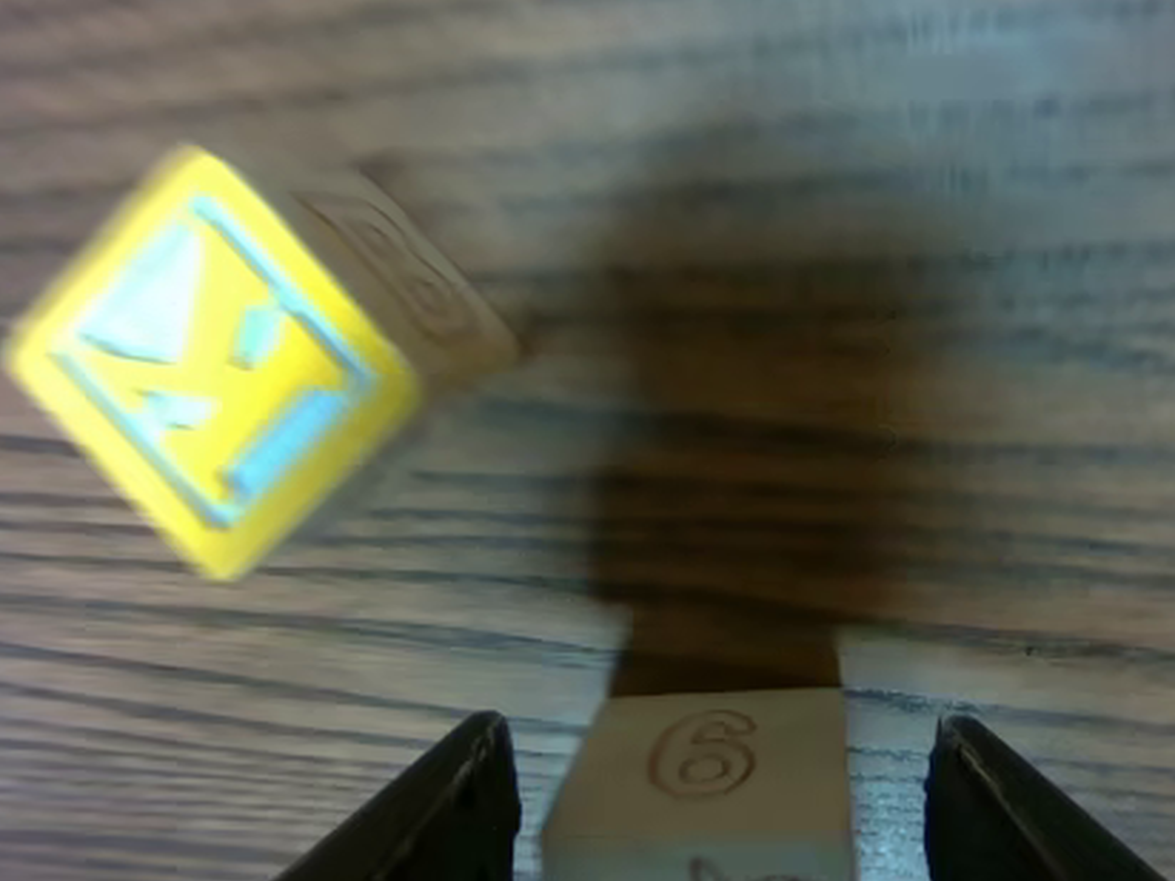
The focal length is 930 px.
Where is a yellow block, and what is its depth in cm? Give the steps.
Location: (195, 349)
Endpoints: (93, 240), (330, 490)
Span in pixels = √((330 − 93)² + (490 − 240)²) = 344 px
Physical span ≈ 3.1 cm
Distance = focal length × physical span / span in pixels = 930 × 3.1 / 344 = 8.4 cm
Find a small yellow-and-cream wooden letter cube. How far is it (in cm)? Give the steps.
Location: (697, 839)
Endpoints: (551, 816), (851, 816)
Span in pixels = 851 − 551 = 300 px
Physical span ≈ 2.8 cm
Distance = focal length × physical span / span in pixels = 930 × 2.8 / 300 = 8.7 cm
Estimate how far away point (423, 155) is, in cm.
10.9
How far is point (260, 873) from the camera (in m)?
0.13
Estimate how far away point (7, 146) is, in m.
0.11
